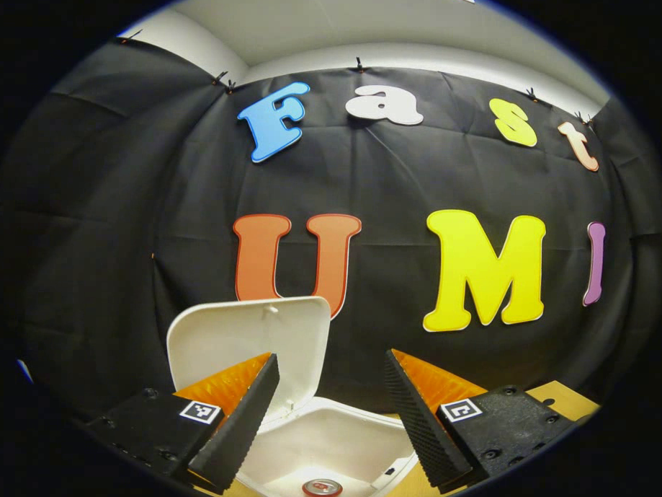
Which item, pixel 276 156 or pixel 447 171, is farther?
pixel 276 156

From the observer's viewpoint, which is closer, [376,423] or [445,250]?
[376,423]

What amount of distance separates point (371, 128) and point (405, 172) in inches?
7.30

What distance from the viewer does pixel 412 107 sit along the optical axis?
0.537 m

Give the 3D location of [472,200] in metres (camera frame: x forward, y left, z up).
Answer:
(0.460, -0.334, 0.133)

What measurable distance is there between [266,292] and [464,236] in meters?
0.462

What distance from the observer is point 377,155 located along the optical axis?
1.710ft

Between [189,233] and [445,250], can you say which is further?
[189,233]

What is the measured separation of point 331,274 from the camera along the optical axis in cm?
47.9

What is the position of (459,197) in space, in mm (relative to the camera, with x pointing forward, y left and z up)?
(466, -299, 139)

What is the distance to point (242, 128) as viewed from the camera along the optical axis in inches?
23.82

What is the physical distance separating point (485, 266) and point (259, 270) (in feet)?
1.673

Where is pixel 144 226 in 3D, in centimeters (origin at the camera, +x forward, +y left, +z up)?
(48.0, 51.5, 7.6)

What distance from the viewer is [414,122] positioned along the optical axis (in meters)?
0.521

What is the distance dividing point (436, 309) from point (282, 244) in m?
0.373

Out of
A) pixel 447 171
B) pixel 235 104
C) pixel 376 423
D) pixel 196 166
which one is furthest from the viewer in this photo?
pixel 235 104

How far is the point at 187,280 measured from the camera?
1.672 ft

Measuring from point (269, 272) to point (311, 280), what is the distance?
9.8cm

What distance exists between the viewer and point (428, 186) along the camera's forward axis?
483 millimetres

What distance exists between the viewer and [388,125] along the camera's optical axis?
1.751 ft

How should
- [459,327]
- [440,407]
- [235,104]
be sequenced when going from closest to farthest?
[440,407] < [459,327] < [235,104]

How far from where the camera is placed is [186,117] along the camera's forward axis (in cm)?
55.5

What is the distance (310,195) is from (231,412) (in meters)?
0.507
